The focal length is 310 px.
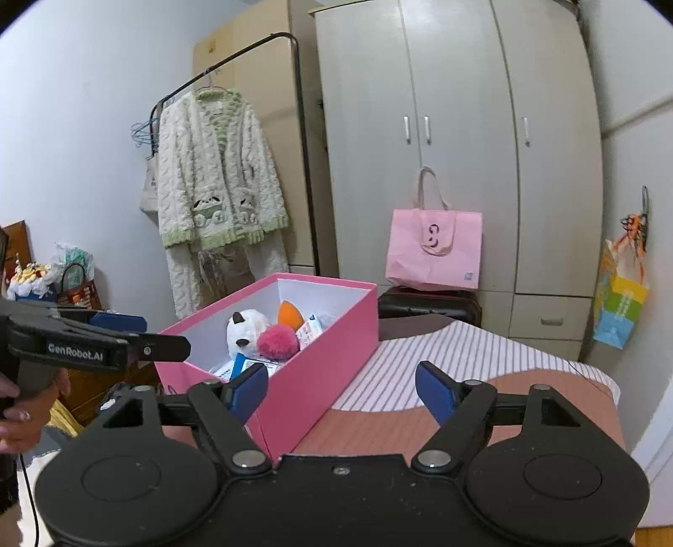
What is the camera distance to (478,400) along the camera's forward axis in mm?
84

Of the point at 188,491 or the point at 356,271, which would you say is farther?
the point at 356,271

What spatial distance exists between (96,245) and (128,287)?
28.8cm

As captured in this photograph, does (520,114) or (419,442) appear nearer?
(419,442)

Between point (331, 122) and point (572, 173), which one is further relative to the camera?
point (331, 122)

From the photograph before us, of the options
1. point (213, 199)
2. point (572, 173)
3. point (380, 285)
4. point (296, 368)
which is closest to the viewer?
point (296, 368)

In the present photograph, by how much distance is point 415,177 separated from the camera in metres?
1.035

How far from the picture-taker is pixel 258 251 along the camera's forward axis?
1383mm

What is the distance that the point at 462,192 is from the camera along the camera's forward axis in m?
0.992

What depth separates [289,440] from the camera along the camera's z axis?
0.315 m

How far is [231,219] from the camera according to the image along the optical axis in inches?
44.57

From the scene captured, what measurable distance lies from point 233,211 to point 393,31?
0.947 meters

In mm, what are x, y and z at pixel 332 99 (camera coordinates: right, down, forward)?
(-34, -758, 1030)

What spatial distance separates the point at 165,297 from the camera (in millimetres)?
1568

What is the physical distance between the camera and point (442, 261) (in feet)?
3.204

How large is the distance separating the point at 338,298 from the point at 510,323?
2.881 feet

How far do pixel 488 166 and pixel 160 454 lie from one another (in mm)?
1131

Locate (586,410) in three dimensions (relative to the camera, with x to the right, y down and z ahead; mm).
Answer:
(329, 152, 303)

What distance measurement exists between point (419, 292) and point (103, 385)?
4.256 feet

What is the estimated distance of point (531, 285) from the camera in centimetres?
100.6

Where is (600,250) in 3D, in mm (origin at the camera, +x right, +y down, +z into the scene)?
(954, -170, 846)

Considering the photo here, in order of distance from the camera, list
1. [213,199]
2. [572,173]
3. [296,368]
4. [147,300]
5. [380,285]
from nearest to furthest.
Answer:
[296,368]
[572,173]
[213,199]
[380,285]
[147,300]

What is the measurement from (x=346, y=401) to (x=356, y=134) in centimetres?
99.1
